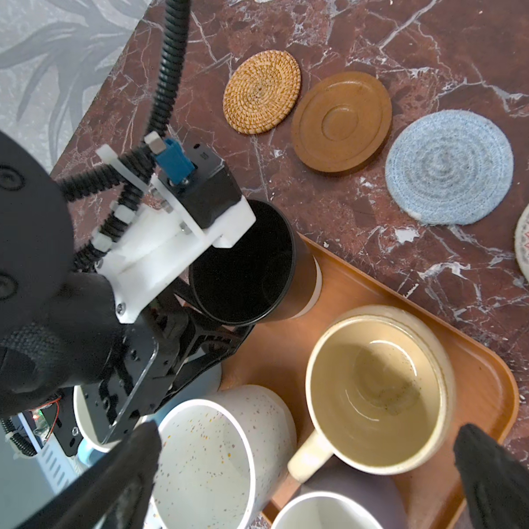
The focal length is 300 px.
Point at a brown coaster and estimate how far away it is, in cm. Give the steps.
Position in the image: (344, 113)
Endpoints: (342, 73), (342, 172)
Size in the image = 172 - 73 = 99 px
Actual size ≈ 10.8 cm
Distance from the camera = focal length * actual size / size in the image = 300 * 10.8 / 99 = 32.7 cm
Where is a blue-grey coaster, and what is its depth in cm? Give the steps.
Position in the image: (450, 157)
Endpoints: (449, 109), (449, 224)
Size in the image = 224 - 109 = 115 px
Actual size ≈ 10.5 cm
Distance from the camera = focal length * actual size / size in the image = 300 * 10.5 / 115 = 27.4 cm
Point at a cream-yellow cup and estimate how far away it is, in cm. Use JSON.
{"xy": [380, 379], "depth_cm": 26.1}
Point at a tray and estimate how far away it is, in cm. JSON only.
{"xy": [268, 362], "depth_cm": 30.3}
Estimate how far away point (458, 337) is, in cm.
24.4
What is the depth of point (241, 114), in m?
0.372
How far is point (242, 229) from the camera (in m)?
0.179
